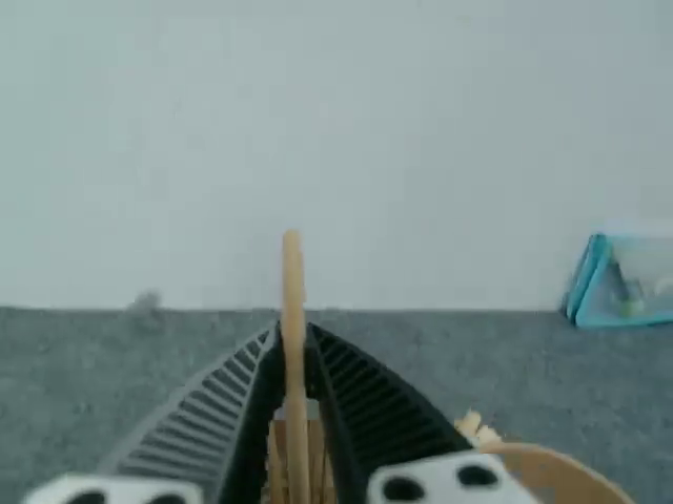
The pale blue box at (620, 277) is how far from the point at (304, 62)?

Taking depth into account, the point at (304, 62) and the pale blue box at (620, 277) are 17.4 inches apart.

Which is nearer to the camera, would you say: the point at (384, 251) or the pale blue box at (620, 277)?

Between the point at (384, 251) and the pale blue box at (620, 277), the one more in the foreground is the point at (384, 251).

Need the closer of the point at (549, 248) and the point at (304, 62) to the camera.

Measured from the camera, the closer of the point at (549, 248) and the point at (304, 62) is the point at (304, 62).

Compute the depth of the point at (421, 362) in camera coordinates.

From the lens, the point at (421, 362) is about 17.5 inches away.

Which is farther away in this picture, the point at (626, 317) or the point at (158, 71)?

Of the point at (626, 317) and the point at (158, 71), the more distant from the viewpoint is the point at (626, 317).

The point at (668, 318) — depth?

Measured from the camera, the point at (668, 318) is 23.6 inches away.

